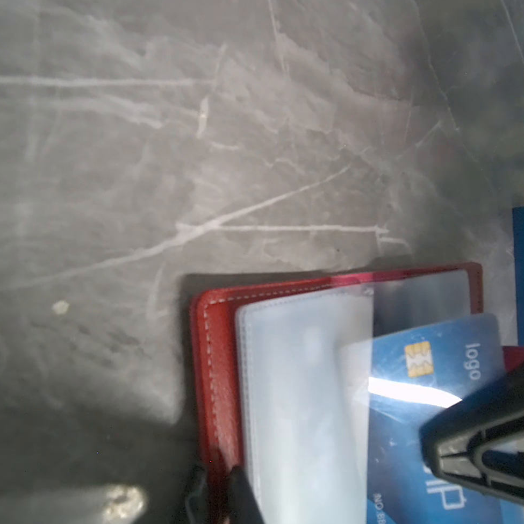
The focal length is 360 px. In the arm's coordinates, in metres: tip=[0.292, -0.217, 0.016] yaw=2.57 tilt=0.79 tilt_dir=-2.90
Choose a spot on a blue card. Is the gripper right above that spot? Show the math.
Blue card: at (443, 347)
Where the gripper would land: (217, 475)
Error right in the image ≈ 0.072 m
Error up in the image ≈ 0.031 m
Image right, in the arm's axes = (cos(yaw), sin(yaw)) = (cos(2.57), sin(2.57)) = (-0.841, 0.541)
Image up, in the arm's axes = (-sin(yaw), cos(yaw)) = (-0.541, -0.841)
Move = error right · image right + error up · image up = 0.072 · (-0.841, 0.541) + 0.031 · (-0.541, -0.841) = (-0.077, 0.013) m
New position = tip + move = (0.292, -0.217) + (-0.077, 0.013) = (0.215, -0.204) m
Length of the move = √((-0.077)² + 0.013²) = 0.078 m
Lined up (within 0.02 m)? 0.078 ≥ 0.02, so no
